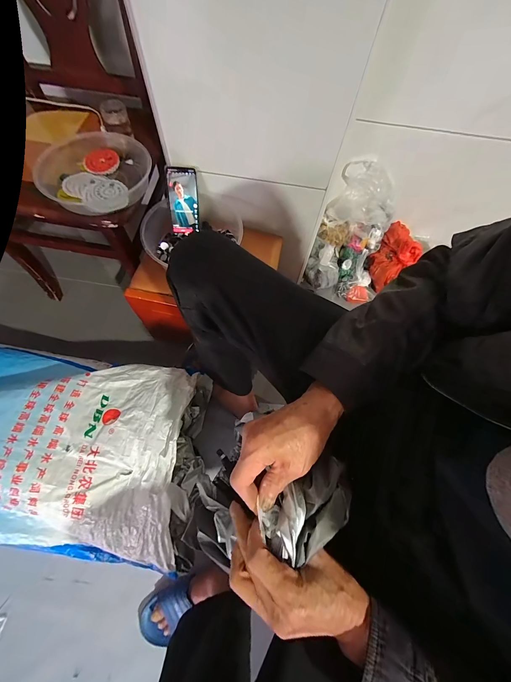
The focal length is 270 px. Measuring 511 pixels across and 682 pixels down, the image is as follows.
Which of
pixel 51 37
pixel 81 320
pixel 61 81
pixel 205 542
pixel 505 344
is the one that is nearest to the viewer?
pixel 505 344

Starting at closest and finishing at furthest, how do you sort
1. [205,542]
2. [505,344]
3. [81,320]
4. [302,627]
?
[505,344], [302,627], [205,542], [81,320]

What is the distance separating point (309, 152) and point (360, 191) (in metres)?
0.21

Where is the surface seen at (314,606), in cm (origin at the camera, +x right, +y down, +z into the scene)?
(5.4, 23.9, 24.1)

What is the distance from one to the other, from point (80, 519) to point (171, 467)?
193mm

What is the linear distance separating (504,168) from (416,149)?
291mm

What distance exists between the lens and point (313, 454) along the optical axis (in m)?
0.28

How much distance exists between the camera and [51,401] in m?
0.57

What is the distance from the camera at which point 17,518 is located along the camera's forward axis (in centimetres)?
53.8

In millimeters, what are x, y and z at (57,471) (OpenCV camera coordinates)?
(-387, 256, 524)

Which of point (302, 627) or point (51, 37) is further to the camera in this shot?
point (51, 37)

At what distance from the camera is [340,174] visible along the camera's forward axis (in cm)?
88.1

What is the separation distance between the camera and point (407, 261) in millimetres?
945

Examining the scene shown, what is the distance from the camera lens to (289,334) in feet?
1.25

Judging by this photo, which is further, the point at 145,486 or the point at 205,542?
the point at 145,486

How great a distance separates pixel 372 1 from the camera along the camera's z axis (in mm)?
485

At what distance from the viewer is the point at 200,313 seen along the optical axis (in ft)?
1.34

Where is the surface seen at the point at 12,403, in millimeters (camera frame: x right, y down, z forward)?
(-501, 129, 553)

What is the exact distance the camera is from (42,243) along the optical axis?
67.9 centimetres

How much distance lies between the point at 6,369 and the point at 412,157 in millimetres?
1270

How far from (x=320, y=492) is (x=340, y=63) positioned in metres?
0.91

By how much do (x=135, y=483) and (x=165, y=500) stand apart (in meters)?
0.07

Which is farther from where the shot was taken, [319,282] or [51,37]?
[319,282]
